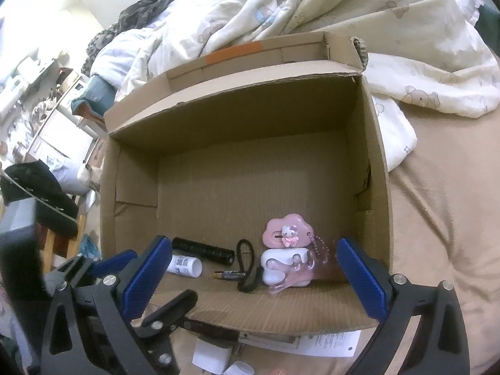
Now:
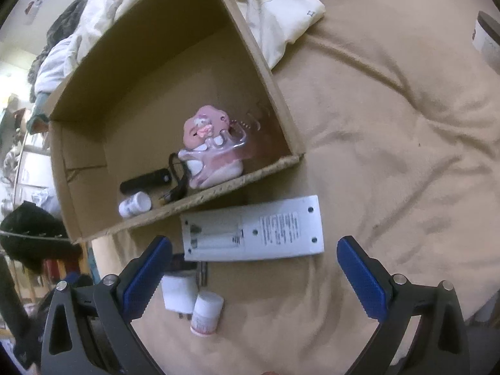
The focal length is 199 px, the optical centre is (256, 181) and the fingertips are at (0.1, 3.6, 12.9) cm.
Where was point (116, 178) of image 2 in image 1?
[164, 225]
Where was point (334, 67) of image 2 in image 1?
[407, 210]
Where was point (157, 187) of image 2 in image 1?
[215, 261]
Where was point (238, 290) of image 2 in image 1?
[270, 366]
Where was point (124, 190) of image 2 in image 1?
[176, 246]
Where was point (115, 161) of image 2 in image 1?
[168, 209]
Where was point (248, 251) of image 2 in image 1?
[299, 348]
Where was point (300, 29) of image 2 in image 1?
[395, 165]
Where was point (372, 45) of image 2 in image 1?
[441, 199]
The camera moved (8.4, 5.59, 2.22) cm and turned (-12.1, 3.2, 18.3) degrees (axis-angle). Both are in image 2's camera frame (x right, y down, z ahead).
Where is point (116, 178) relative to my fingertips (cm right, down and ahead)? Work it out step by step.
Same point in image 1: (164, 225)
Lens distortion: too large to triangulate
Estimated depth ~ 24.9 cm
Right of the camera ~ -21.4 cm
Down from the camera ~ -0.5 cm
From the fingertips = (right, down, depth) - fingertips = (-21.4, -0.5, 24.9) - (0.1, 3.6, 12.9) = (-21.5, -4.1, 12.0) cm
If I closed now, would that point be between the fingertips? no
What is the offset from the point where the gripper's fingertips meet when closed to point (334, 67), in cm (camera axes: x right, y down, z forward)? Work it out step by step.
Same point in image 1: (407, 210)
Lens distortion: too large to triangulate
Estimated depth ~ 16.5 cm
Right of the camera ~ 7.9 cm
Down from the camera ~ -11.5 cm
From the fingertips = (right, down, depth) - fingertips = (7.9, -11.5, 16.5) - (0.1, 3.6, 12.9) = (7.8, -15.1, 3.6) cm
If I closed now, would that point be between the fingertips? no
